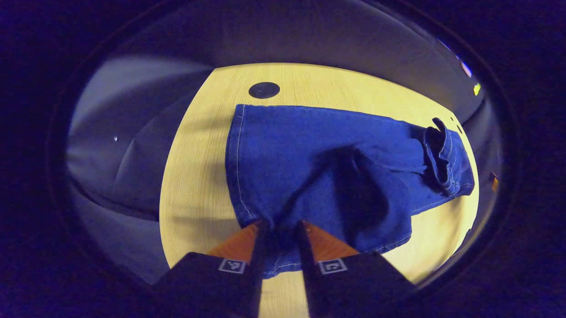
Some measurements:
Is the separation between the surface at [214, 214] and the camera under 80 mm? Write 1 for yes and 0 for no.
0
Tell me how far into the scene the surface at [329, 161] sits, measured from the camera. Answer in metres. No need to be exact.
Roughly 0.18 m.
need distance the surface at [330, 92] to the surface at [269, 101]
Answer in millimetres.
Roughly 123 mm.
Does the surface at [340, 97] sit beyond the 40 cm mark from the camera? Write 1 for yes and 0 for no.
0
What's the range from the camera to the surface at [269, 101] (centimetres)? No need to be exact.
Roughly 22 cm.
